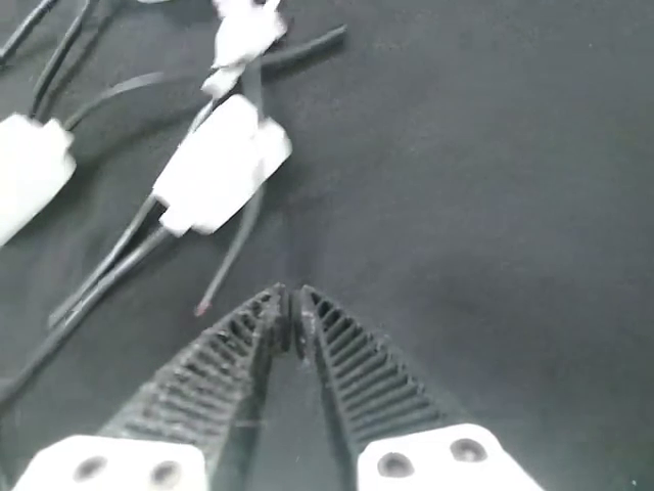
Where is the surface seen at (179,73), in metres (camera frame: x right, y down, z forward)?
(-0.065, -0.075, 0.213)

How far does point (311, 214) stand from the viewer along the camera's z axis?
0.648 feet

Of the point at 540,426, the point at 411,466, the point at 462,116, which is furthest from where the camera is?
the point at 462,116

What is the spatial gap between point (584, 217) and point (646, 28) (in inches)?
3.67

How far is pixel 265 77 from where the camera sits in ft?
0.689

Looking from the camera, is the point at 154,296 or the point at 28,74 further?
the point at 28,74

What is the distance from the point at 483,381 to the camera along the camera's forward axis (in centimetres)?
18.1

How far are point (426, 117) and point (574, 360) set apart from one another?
115 millimetres

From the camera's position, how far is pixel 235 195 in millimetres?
185

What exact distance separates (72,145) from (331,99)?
0.118 metres

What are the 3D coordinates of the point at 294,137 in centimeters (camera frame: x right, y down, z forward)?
(-1.1, -4.4, 20.4)

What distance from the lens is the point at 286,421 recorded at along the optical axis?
18.3 centimetres

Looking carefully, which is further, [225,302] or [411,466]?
[225,302]

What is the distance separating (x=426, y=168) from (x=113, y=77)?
0.148m

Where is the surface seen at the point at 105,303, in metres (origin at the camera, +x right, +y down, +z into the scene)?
(-0.090, 0.027, 0.196)

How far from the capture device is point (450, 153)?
19.9cm

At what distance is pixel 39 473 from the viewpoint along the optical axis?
0.236 feet

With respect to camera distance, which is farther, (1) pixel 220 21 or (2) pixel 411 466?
(1) pixel 220 21

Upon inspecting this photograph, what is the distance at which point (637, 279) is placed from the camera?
0.185 meters

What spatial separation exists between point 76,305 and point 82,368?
26 mm

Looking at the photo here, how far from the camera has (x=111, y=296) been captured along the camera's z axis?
19.6cm

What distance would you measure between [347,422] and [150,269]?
0.136m

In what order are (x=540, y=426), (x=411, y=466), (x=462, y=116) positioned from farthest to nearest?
(x=462, y=116) → (x=540, y=426) → (x=411, y=466)
